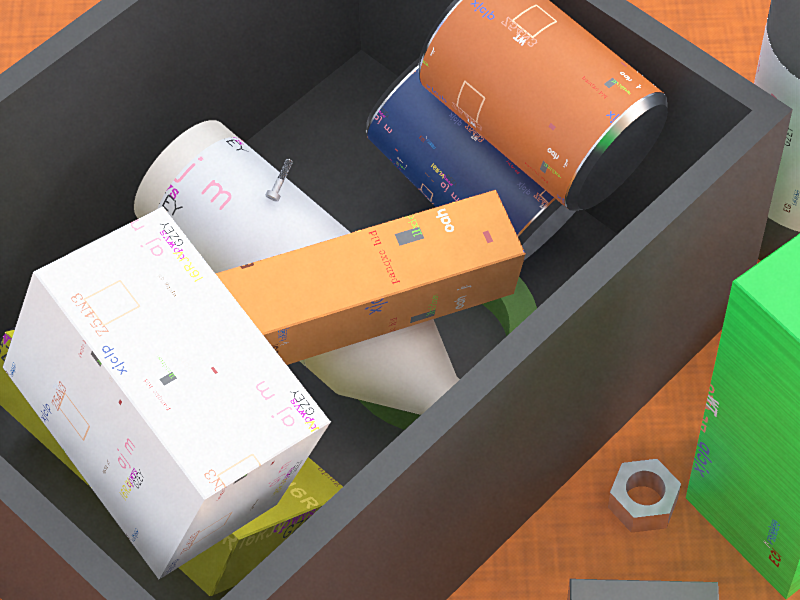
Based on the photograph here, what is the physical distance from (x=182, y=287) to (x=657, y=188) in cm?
32.5

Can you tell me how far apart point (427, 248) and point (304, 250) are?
0.195 feet

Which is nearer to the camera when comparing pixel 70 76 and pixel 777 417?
pixel 777 417

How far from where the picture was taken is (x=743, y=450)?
931mm

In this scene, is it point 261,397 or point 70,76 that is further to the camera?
point 70,76

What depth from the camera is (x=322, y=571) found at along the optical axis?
833 millimetres

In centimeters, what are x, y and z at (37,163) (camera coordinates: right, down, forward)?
(-18.7, -7.1, 100.7)

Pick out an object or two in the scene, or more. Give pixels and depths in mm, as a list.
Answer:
- nut [645, 478]: 1014 mm

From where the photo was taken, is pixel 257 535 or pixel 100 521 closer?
pixel 257 535

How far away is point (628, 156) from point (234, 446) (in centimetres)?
28.7

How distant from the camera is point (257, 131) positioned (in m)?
1.154

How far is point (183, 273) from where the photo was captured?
82.9 centimetres

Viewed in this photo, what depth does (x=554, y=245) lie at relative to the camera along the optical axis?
3.625 feet

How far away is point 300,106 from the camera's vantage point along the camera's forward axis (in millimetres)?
1165

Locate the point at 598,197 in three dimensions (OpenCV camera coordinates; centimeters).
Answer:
(10.0, -5.2, 98.3)

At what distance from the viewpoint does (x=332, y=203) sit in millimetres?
1124

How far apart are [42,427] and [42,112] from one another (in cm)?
15.9

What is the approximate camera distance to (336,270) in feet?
3.055
